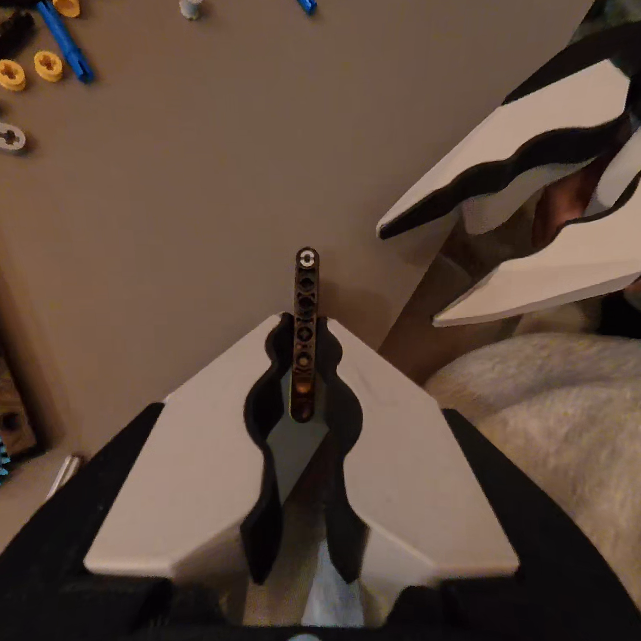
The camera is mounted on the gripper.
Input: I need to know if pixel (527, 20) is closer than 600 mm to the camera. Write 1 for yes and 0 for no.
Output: 1
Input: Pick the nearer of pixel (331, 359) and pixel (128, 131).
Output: pixel (331, 359)
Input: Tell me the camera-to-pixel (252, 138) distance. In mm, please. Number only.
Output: 175
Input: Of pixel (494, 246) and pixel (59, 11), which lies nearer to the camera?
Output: pixel (59, 11)
